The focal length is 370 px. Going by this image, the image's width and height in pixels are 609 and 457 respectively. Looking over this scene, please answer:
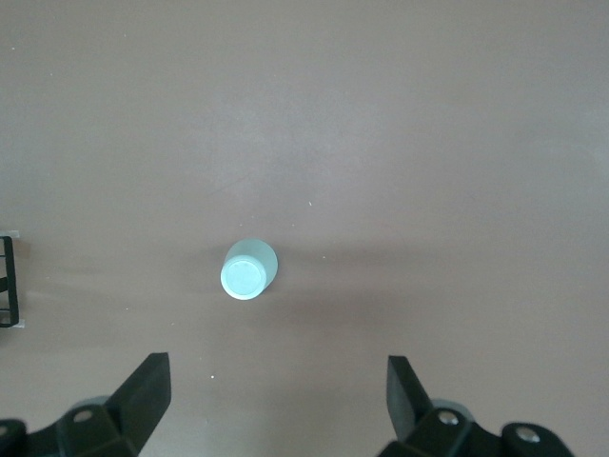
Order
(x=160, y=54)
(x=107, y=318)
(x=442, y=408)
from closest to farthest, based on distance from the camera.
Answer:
1. (x=442, y=408)
2. (x=160, y=54)
3. (x=107, y=318)

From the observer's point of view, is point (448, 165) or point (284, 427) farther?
point (284, 427)

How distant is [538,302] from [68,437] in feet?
2.01

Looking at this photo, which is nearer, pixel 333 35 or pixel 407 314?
pixel 333 35

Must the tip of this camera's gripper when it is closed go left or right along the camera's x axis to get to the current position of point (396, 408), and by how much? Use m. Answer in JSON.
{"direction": "right", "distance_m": 0.043}

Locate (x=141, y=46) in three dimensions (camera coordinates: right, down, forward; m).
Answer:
(-0.224, -0.248, 0.493)

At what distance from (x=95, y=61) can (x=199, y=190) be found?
221mm

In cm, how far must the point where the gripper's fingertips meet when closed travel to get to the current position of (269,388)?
43.6

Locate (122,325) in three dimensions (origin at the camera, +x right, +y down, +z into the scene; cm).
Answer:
(-27.3, 14.1, 54.2)

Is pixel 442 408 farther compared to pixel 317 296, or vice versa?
pixel 317 296

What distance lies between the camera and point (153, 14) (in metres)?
0.49

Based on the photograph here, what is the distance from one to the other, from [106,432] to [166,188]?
0.45m

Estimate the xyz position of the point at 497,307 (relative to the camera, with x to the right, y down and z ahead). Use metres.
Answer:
(0.285, 0.117, 0.549)

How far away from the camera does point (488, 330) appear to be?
55.3cm

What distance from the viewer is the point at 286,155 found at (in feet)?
1.69

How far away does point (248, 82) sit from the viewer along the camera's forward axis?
0.50 metres

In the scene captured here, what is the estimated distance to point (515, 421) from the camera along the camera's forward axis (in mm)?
573

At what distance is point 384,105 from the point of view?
0.51 meters

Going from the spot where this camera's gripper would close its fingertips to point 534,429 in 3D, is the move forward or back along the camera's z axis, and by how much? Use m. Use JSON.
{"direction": "back", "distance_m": 0.067}

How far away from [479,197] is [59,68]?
0.61 m

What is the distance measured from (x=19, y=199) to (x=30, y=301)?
0.15m

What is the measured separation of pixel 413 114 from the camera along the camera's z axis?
0.51 meters

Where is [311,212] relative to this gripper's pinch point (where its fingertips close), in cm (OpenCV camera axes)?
(1.7, -8.4, 36.2)

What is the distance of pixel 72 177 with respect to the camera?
0.51 meters

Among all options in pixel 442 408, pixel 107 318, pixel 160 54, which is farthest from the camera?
pixel 107 318

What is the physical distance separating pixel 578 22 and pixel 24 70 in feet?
2.48

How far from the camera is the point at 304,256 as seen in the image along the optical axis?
0.53 meters
